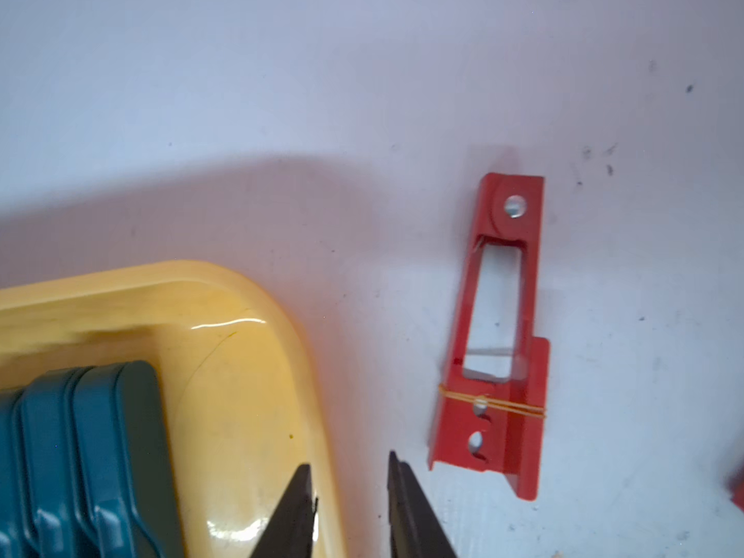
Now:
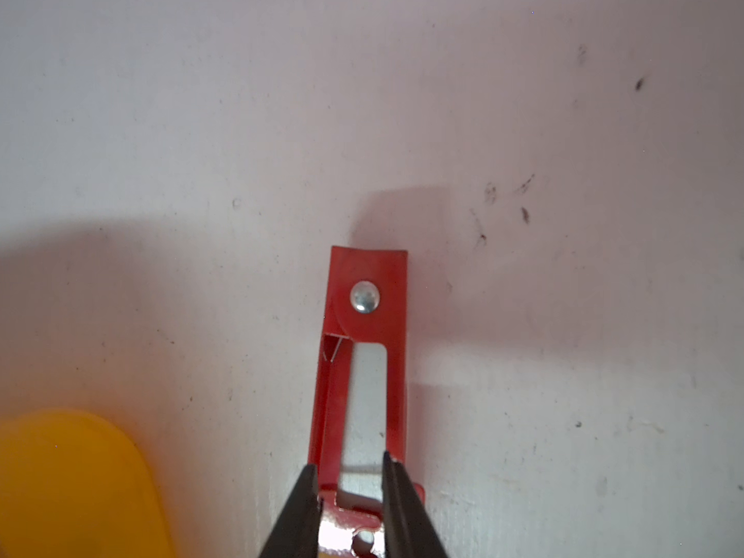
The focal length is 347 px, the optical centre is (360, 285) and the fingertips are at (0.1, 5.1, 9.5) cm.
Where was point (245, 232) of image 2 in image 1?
[400, 170]
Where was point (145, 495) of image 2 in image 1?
[310, 366]
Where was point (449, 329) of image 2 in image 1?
[552, 248]
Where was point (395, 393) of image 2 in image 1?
[530, 281]
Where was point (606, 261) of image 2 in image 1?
[664, 205]
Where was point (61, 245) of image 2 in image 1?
[244, 172]
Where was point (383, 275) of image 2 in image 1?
[527, 192]
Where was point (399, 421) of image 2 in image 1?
[529, 300]
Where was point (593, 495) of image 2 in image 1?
[650, 369]
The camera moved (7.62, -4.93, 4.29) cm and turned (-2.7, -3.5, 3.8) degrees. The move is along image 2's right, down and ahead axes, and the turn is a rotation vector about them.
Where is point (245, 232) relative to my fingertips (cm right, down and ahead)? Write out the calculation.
Match in image 1: (400, 170)
Lens distortion: small
With the camera's turn undone = (400, 170) rotated by (2.7, 3.5, -3.8) degrees = (414, 147)
Shift in x = 414 − 245 = 169 px
Pixels from centre = 414 − 360 = 54 px
Depth = (focal length × move right − pixels from centre × move ahead) ÷ shift = (347 × 7.62 − 54 × 4.29) ÷ 169 = (2644.14 − 231.66) ÷ 169 = 2412.48 ÷ 169 = 14.3 cm
Right of the camera ≈ -4.7 cm
Down from the camera ≈ -2.0 cm
Offset = (right, down, depth) − fingertips = (-4.7, -2.0, 14.3) − (0.1, 5.1, 9.5) = (-4.8, -7.1, 4.8) cm
Between the fingers? no
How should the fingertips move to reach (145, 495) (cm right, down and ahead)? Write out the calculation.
Match in image 1: (310, 366)
Lens distortion: small
With the camera's turn undone = (310, 366) rotated by (2.7, 3.5, -3.8) degrees = (337, 351)
Shift in x = 337 − 145 = 192 px
Pixels from centre = 337 − 360 = -23 px
Depth = (focal length × move right − pixels from centre × move ahead) ÷ shift = (347 × 7.62 − (-23) × 4.29) ÷ 192 = (2644.14 − (-98.67)) ÷ 192 = 2742.81 ÷ 192 = 14.3 cm
Right of the camera ≈ -8.9 cm
Down from the camera ≈ 8.1 cm
Offset = (right, down, depth) − fingertips = (-8.9, 8.1, 14.3) − (0.1, 5.1, 9.5) = (-9.0, 3.0, 4.8) cm
Between the fingers? no
